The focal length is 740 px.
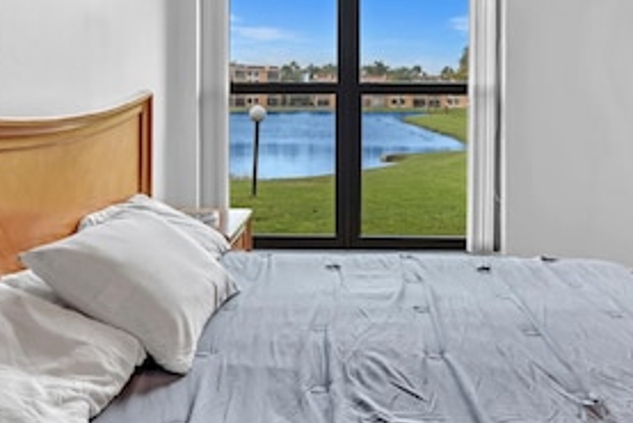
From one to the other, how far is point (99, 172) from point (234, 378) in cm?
133

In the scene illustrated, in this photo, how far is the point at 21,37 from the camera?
2.17 m

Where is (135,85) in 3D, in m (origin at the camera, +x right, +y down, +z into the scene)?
(-0.81, -0.57, 3.30)

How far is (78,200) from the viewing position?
251cm

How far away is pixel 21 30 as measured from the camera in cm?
217

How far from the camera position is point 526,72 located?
3982 mm

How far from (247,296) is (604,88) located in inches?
103

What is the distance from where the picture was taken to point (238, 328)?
78.7 inches

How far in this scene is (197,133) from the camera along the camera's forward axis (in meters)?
4.08

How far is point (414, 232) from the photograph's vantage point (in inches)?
172

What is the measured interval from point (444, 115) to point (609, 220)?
42.4 inches

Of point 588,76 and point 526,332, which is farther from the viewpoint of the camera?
point 588,76

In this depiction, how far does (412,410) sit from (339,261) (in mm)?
1275

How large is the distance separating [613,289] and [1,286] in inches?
69.9

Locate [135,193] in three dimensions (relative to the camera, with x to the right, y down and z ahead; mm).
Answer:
(-773, -85, 3186)

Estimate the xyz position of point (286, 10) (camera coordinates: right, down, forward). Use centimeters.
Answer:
(-18, -123, 440)

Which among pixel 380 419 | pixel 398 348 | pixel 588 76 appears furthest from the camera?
pixel 588 76

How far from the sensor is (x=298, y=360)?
1778 mm

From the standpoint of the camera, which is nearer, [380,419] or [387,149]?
[380,419]

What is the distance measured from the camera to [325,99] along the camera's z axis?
424 centimetres

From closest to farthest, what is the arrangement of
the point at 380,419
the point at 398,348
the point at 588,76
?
1. the point at 380,419
2. the point at 398,348
3. the point at 588,76

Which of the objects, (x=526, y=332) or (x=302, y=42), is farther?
(x=302, y=42)

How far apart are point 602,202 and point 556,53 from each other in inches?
33.6
